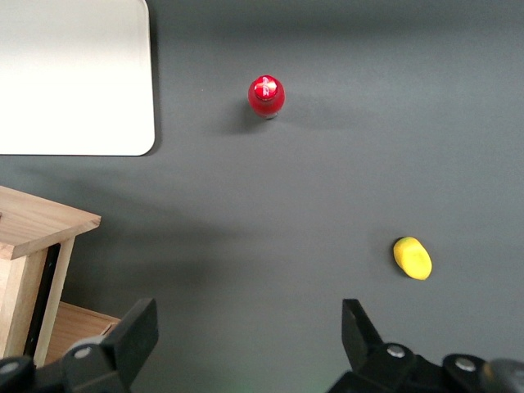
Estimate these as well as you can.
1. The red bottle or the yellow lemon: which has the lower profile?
yellow lemon
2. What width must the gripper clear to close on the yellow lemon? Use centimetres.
5.1
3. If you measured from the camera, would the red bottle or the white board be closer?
red bottle
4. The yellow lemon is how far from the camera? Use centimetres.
55.4
